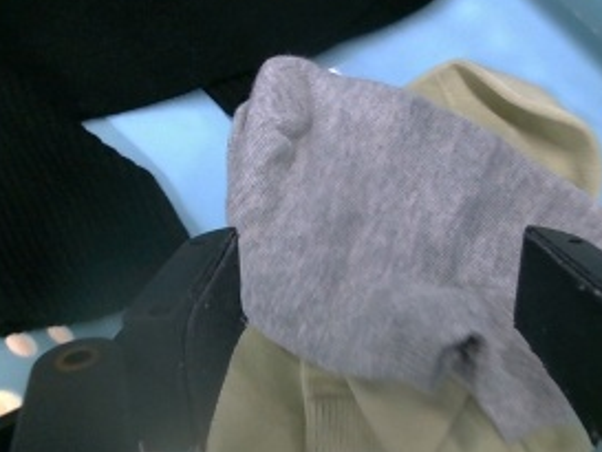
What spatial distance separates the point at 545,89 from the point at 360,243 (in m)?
0.083

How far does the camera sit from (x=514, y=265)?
139 mm

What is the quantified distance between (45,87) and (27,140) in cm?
2.2

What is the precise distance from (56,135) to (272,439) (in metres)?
0.121

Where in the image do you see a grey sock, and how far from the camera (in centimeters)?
[378,219], 13.7 centimeters

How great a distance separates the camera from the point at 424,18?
161mm

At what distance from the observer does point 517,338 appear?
131 millimetres

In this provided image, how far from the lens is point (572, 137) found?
13.6 centimetres

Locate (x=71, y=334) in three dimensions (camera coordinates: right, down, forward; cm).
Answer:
(-7.2, 3.4, 15.5)

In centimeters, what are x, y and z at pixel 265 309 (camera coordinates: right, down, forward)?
(-1.0, 2.4, 13.7)

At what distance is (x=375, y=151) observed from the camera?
135 mm

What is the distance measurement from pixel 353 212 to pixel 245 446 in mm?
74

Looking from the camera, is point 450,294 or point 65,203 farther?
point 65,203

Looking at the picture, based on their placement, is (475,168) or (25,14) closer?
(475,168)

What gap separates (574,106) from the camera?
0.151m

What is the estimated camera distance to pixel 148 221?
16.4 centimetres

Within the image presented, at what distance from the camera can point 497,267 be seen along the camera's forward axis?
139 mm

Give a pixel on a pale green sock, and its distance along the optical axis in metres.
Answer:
(345,431), 0.137 metres

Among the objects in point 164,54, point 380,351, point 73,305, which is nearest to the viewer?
point 380,351
